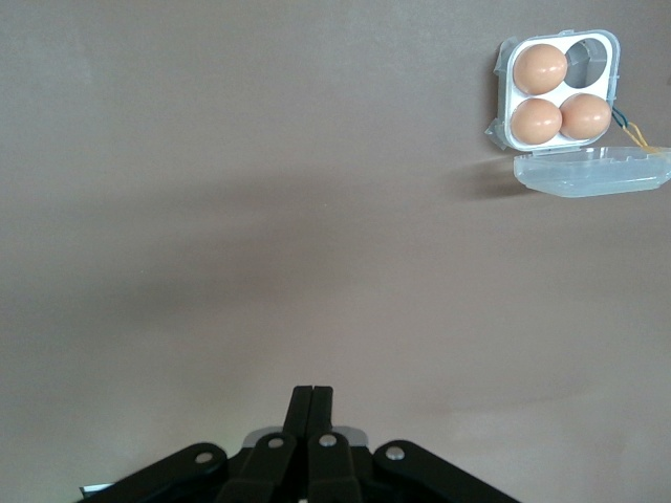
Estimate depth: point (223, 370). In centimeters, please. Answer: Somewhere near 50.6 cm.
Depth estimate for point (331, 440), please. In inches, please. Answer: It's about 4.6 in away.
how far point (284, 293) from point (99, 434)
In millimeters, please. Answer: I'd say 325 mm.
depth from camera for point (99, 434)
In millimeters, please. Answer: I'd say 532 mm.
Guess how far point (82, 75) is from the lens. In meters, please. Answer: Roughly 0.376 m from the viewpoint.
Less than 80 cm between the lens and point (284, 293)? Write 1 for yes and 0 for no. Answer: 1
